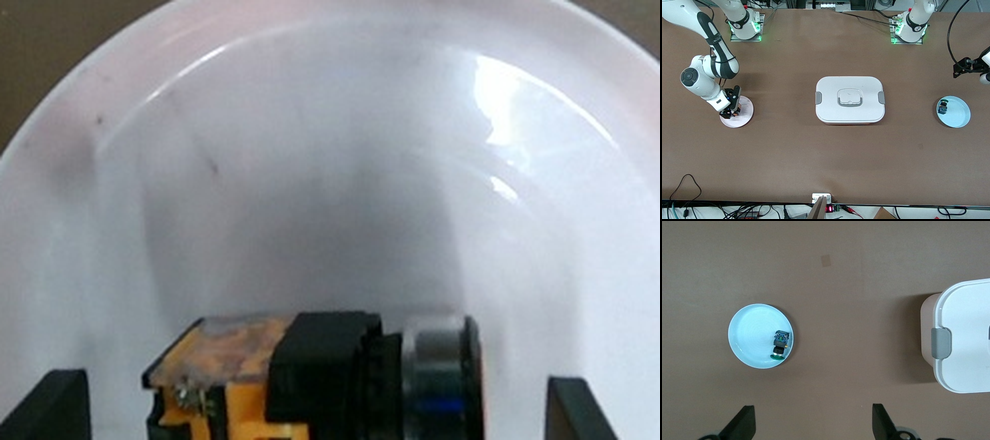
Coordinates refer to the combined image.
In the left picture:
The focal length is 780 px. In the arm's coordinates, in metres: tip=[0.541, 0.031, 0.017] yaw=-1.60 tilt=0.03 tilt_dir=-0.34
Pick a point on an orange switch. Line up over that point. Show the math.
Orange switch: at (309, 410)
Going straight down, the gripper lands at: (325, 394)
Offset right in the image ~ -0.002 m
Offset up in the image ~ 0.004 m
Image right, in the arm's axes = (cos(yaw), sin(yaw)) = (cos(-1.60), sin(-1.60)) = (-0.029, -1.000)
Image up, in the arm's axes = (-sin(yaw), cos(yaw)) = (1.000, -0.029)
Move = offset right * image right + offset up * image up = -0.002 * (-0.029, -1.000) + 0.004 * (1.000, -0.029) = (0.004, 0.002) m
New position = tip + move = (0.541, 0.031) + (0.004, 0.002) = (0.545, 0.033) m
Length of the move = sqrt(0.004**2 + 0.002**2) = 0.004 m
Lined up before moving (within 0.02 m)? 0.004 < 0.02, so yes
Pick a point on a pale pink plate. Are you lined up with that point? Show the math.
Pale pink plate: at (372, 129)
Going straight down, the gripper lands at: (325, 394)
Offset right in the image ~ 0.010 m
Offset up in the image ~ 0.054 m
Image right, in the arm's axes = (cos(yaw), sin(yaw)) = (cos(-1.60), sin(-1.60)) = (-0.029, -1.000)
Image up, in the arm's axes = (-sin(yaw), cos(yaw)) = (1.000, -0.029)
Move = offset right * image right + offset up * image up = 0.010 * (-0.029, -1.000) + 0.054 * (1.000, -0.029) = (0.054, -0.012) m
New position = tip + move = (0.541, 0.031) + (0.054, -0.012) = (0.595, 0.019) m
Length of the move = sqrt(0.054**2 + (-0.012)**2) = 0.055 m
Lined up (within 0.02 m)? 0.055 >= 0.02, so no
